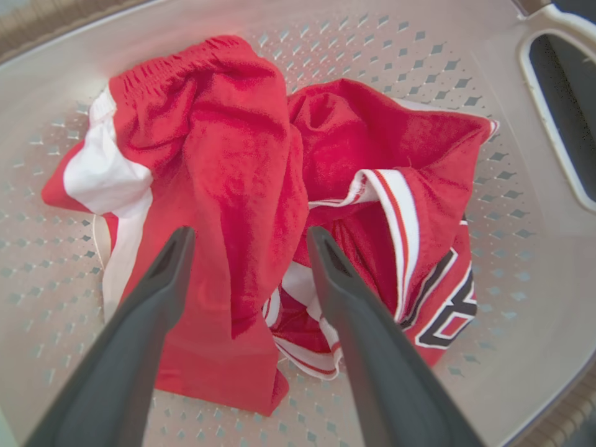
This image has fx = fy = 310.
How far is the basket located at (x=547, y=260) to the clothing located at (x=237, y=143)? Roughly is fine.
187 mm
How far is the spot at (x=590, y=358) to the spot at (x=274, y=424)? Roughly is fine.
170 mm
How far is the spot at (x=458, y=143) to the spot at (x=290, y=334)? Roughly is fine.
169 mm
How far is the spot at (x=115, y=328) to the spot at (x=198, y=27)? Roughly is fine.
130 mm
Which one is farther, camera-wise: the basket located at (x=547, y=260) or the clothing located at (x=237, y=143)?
the basket
